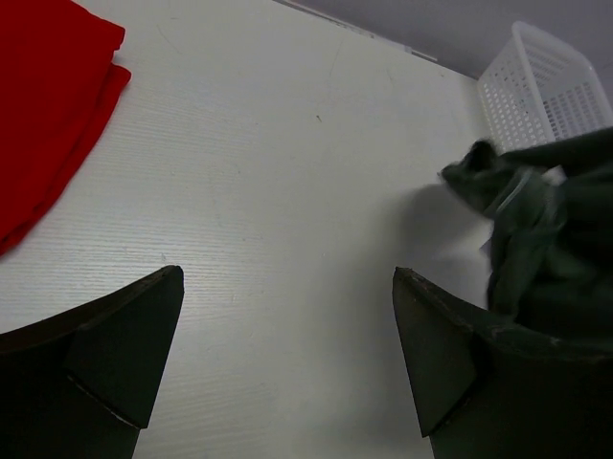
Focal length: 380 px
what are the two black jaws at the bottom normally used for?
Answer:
gripping and picking things up
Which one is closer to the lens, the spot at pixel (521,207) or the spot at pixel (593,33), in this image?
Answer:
The spot at pixel (521,207).
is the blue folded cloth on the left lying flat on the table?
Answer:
the folded cloth on the left is red, not blue, and it's lying on the table.
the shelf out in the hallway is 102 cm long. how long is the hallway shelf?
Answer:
102 cm
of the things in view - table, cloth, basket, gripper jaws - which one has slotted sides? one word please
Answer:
basket
